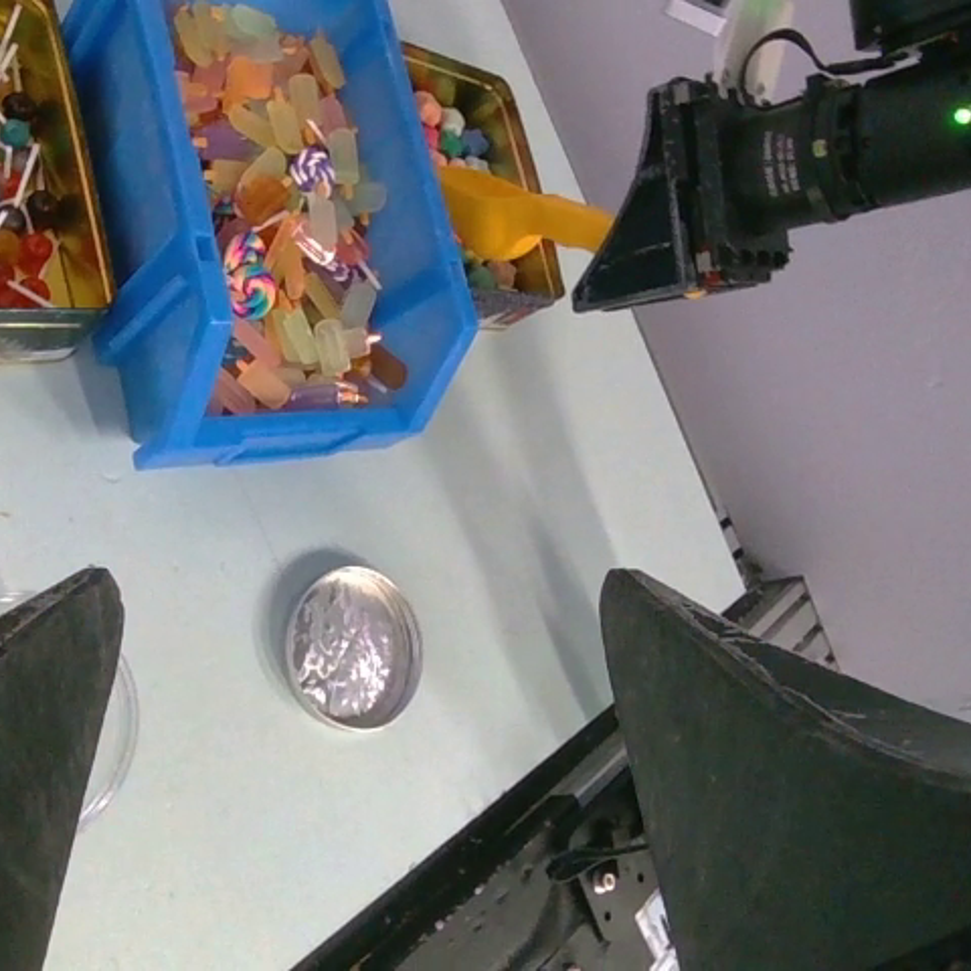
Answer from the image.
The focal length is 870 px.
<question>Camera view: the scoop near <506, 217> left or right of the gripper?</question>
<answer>Right for the scoop near <506, 217>.</answer>
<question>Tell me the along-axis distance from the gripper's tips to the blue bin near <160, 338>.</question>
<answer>Still 21.1 cm.</answer>
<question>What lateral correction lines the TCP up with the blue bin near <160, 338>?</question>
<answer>Best guess: 8.6 cm to the left.</answer>
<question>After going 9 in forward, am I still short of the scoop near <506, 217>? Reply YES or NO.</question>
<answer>YES.</answer>
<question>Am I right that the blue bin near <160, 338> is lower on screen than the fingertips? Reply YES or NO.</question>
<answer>NO.</answer>
